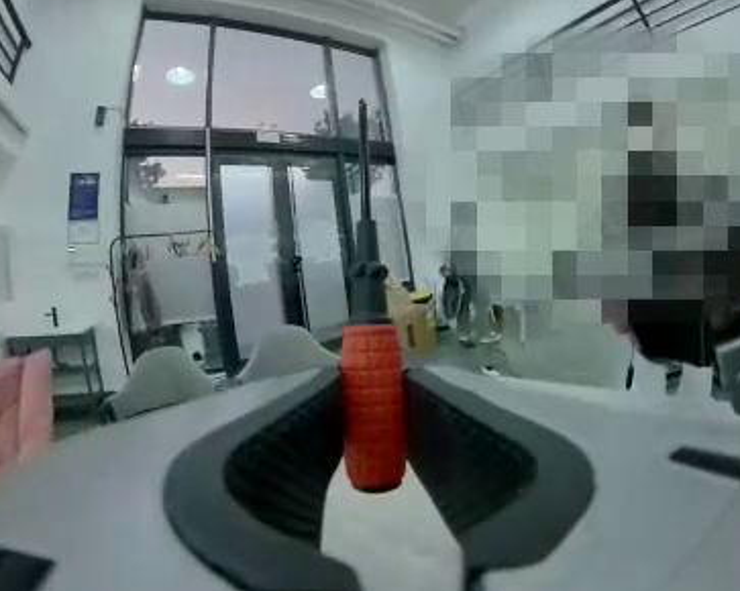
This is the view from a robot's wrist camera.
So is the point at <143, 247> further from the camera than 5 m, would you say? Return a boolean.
false
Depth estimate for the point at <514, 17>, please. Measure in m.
3.17
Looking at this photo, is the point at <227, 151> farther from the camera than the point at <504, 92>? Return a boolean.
false
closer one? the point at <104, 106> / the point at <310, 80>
point at <104, 106>
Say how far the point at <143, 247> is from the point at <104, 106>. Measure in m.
1.45
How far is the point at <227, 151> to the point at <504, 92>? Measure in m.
3.98
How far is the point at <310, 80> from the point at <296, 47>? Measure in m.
0.58
